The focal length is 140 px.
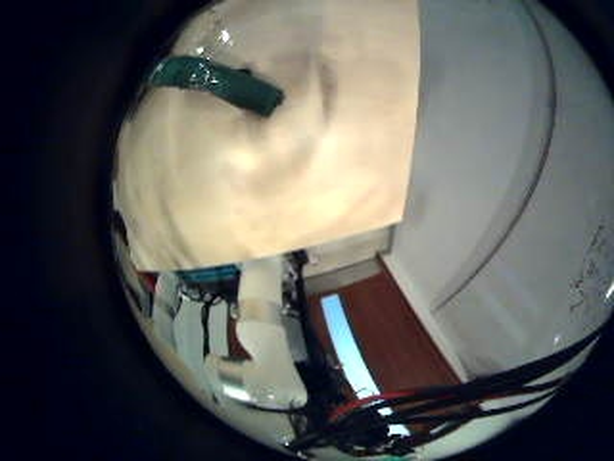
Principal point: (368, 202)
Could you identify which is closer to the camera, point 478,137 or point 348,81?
point 348,81

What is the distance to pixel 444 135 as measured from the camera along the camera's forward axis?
66.3 cm

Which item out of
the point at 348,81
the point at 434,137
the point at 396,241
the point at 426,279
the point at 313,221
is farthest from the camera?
the point at 396,241

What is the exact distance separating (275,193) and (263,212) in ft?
0.131

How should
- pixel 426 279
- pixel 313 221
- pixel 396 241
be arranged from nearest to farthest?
pixel 313 221 → pixel 426 279 → pixel 396 241

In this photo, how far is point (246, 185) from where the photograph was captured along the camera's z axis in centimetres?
16.3

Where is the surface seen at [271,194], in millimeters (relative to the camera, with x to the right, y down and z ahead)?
(-143, -12, 186)

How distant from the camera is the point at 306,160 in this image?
18.4 centimetres

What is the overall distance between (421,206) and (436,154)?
387 millimetres

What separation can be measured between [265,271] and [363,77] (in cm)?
40.7

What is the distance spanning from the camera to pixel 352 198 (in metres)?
0.247

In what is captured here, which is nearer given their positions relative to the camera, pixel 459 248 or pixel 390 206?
pixel 390 206

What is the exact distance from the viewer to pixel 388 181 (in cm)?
25.9

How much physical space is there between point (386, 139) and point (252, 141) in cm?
19.0

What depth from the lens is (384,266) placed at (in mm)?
1577

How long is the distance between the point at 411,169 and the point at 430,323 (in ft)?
4.434

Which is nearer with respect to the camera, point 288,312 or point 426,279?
point 288,312

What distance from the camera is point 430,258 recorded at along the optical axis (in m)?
1.003

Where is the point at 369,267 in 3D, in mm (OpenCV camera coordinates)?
(1, 777, 1641)

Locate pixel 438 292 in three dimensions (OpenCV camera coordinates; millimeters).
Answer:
(554, 719, 970)

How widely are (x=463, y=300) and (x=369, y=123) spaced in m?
1.088

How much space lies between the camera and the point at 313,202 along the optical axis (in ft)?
0.727

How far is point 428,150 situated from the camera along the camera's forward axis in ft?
2.609
